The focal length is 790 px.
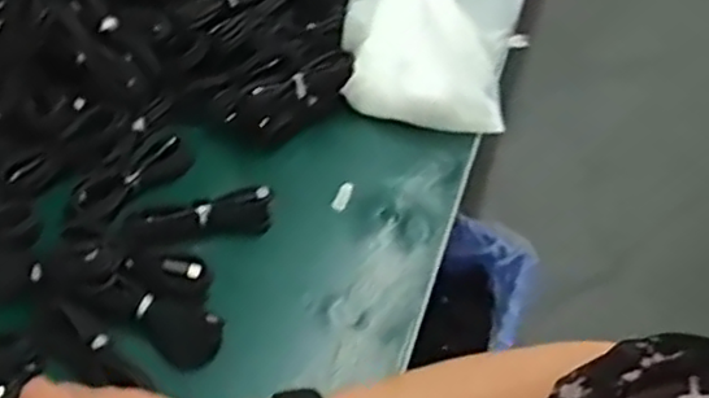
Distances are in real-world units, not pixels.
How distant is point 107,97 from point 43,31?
0.246 feet

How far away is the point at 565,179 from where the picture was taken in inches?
83.64

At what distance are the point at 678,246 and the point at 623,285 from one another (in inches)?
8.11

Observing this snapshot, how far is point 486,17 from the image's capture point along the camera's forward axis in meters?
0.790

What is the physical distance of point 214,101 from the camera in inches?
25.01

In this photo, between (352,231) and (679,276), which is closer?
(352,231)

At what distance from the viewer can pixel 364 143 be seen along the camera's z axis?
2.204ft

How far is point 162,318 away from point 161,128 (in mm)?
180

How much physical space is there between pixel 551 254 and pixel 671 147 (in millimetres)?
476

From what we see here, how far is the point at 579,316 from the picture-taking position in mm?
2327

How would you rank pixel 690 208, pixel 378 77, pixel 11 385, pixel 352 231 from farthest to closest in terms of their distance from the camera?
pixel 690 208 → pixel 378 77 → pixel 352 231 → pixel 11 385

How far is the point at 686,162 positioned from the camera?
76.47 inches

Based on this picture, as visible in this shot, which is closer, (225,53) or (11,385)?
(11,385)

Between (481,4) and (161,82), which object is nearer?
(161,82)

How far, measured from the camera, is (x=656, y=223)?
2104 mm

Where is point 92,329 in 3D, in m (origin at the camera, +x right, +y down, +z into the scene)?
(-0.173, 0.087, 0.511)

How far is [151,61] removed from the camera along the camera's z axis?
0.627 m

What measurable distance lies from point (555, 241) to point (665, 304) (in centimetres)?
32.0

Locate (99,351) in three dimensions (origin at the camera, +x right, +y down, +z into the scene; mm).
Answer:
(-165, 99, 499)

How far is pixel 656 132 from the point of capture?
1.940 m

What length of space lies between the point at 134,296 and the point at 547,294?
6.380ft

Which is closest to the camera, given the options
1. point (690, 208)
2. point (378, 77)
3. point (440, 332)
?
point (378, 77)

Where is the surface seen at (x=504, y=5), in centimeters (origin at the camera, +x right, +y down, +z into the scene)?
(14.6, -19.1, 78.8)
